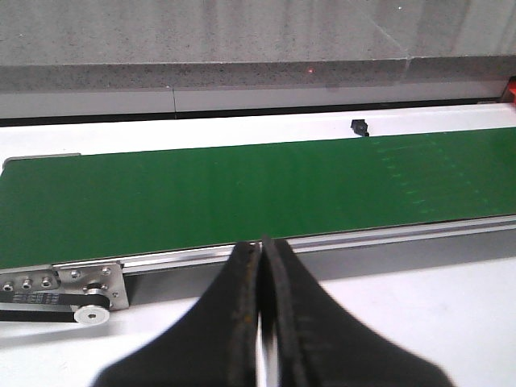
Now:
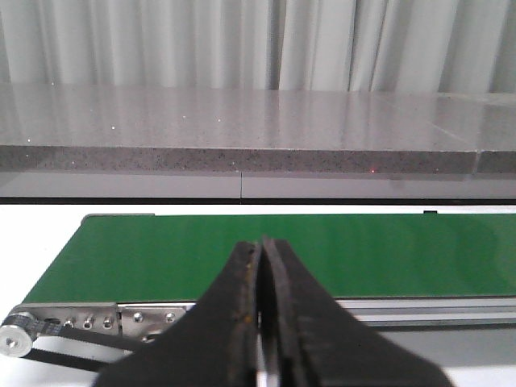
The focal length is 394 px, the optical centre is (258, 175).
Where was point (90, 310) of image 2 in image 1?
[26, 273]
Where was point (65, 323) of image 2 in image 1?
[4, 287]
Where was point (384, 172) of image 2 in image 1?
[318, 83]
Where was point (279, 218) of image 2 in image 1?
[210, 150]
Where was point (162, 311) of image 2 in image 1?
[98, 267]
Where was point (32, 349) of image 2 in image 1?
out of view
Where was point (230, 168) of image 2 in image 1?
[160, 84]
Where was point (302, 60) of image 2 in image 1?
out of view
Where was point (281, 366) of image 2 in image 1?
on the gripper
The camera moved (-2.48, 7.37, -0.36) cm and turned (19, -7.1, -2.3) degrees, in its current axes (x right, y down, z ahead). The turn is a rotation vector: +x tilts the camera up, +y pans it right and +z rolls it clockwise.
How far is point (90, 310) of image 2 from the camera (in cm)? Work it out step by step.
Match in image 1: (26, 273)
Lens distortion: small
Without the rotation = (26, 273) rotated by (-19, 7.1, 2.3) degrees = (54, 408)
Disparity in y = 408 − 310 = 98 px
Pixels from centre = 408 − 175 = 233 px
Depth = (focal length × move down − pixels from centre × move ahead) ÷ disparity = (394 × 7.37 − 233 × (-0.36)) ÷ 98 = (2903.78 − (-83.88)) ÷ 98 = 2987.66 ÷ 98 = 30.5 cm
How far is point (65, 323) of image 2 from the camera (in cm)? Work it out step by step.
Match in image 1: (4, 287)
Lens distortion: small
Without the rotation = (4, 287) rotated by (-19, 7.1, 2.3) degrees = (28, 422)
Disparity in y = 422 − 323 = 99 px
Pixels from centre = 422 − 175 = 247 px
Depth = (focal length × move down − pixels from centre × move ahead) ÷ disparity = (394 × 7.37 − 247 × (-0.36)) ÷ 99 = (2903.78 − (-88.92)) ÷ 99 = 2992.7 ÷ 99 = 30.2 cm
